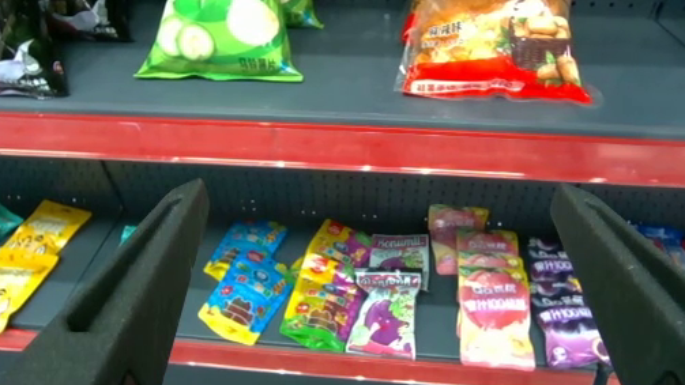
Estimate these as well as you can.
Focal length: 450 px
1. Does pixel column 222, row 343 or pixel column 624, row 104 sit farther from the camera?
Farther: pixel column 222, row 343
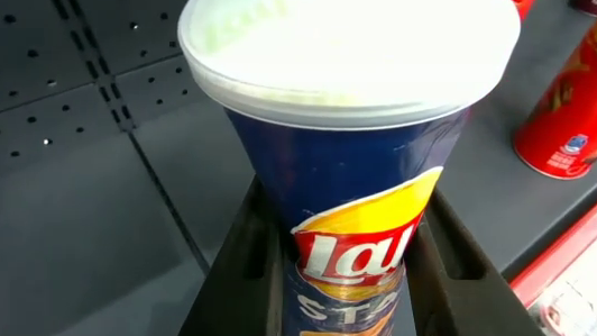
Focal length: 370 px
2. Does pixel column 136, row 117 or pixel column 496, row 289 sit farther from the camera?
Farther: pixel column 136, row 117
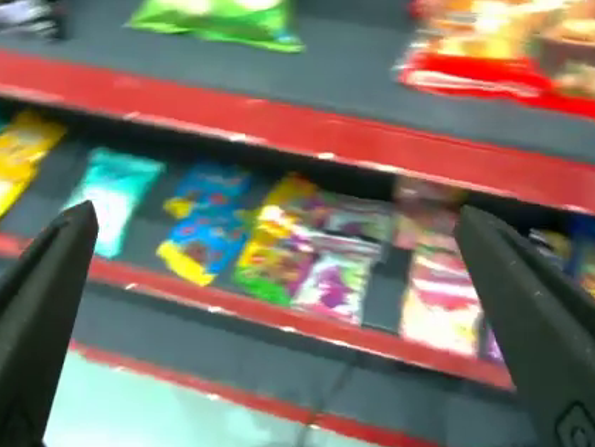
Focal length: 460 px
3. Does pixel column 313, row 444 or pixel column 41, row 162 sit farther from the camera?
Farther: pixel column 313, row 444
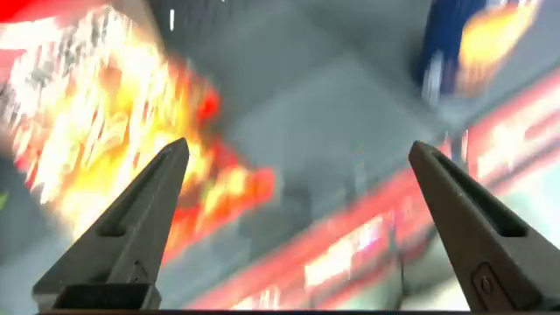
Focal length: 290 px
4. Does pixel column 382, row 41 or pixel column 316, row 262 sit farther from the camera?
Farther: pixel column 382, row 41
